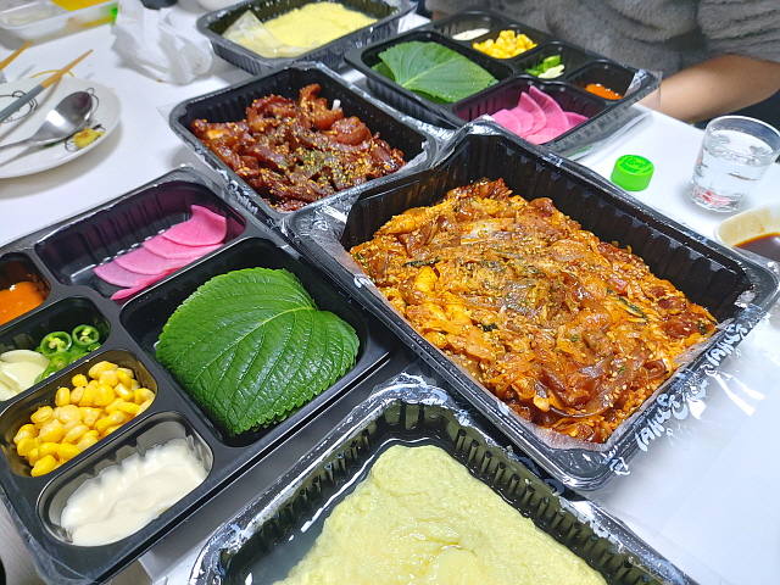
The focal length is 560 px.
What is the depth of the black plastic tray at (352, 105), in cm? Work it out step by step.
Edge pixels: (168, 118), (438, 146)
Physical size ≈ 23.6 cm
Size in pixels = √((438 − 168)² + (146 − 118)²) = 271 px
Depth = focal length × physical size ÷ size in pixels = 560 × 23.6 ÷ 271 = 48.8 cm
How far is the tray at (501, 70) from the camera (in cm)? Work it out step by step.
Edge pixels: (350, 52), (634, 117)
Physical size ≈ 29.2 cm
Size in pixels = √((634 − 350)² + (117 − 52)²) = 291 px
Depth = focal length × physical size ÷ size in pixels = 560 × 29.2 ÷ 291 = 56.2 cm
